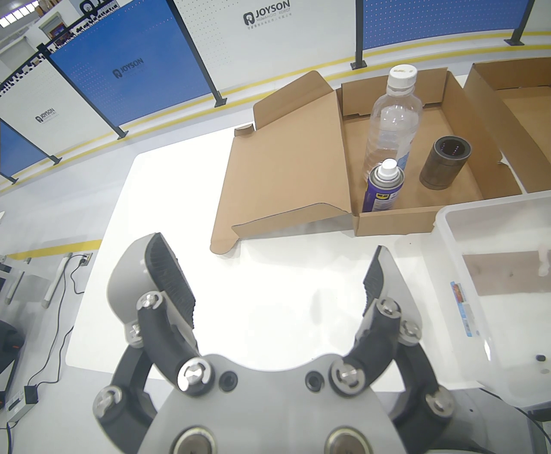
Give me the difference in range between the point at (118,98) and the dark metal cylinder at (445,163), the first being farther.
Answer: 2016 mm
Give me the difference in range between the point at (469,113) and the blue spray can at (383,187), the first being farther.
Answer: 57 mm
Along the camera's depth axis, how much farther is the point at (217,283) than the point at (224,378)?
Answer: 313 mm
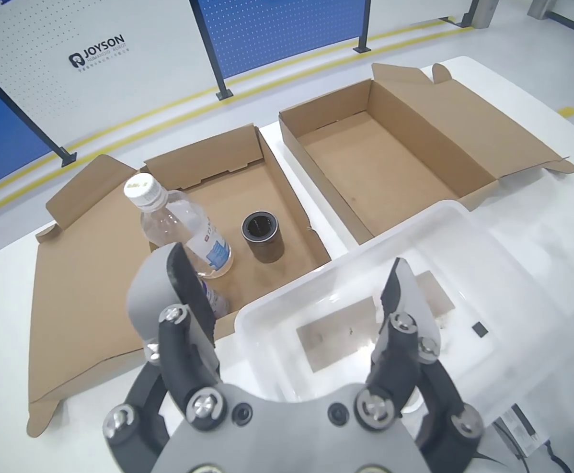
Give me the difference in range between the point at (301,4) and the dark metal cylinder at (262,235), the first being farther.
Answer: 1536 mm
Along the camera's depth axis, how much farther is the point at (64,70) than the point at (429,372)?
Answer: 1464 mm
